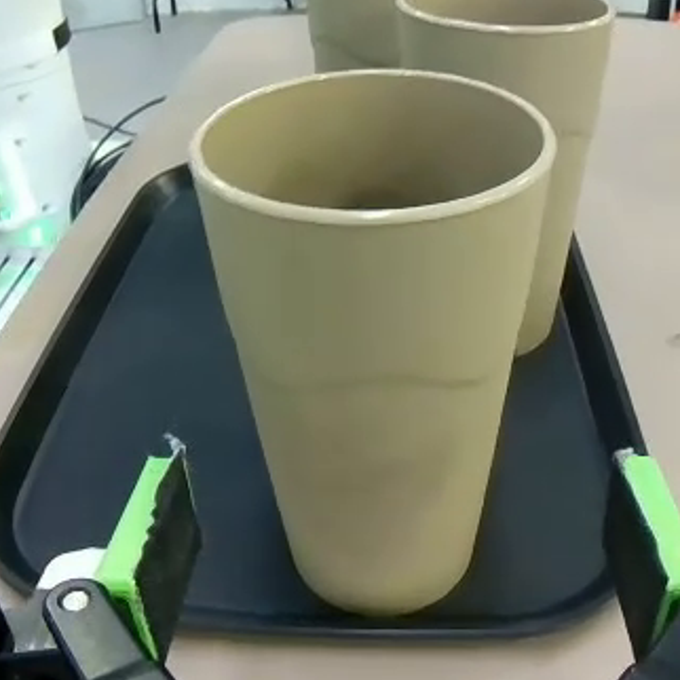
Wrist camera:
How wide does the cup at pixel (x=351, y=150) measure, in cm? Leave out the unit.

7.1

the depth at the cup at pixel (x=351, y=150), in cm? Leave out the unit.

22.2

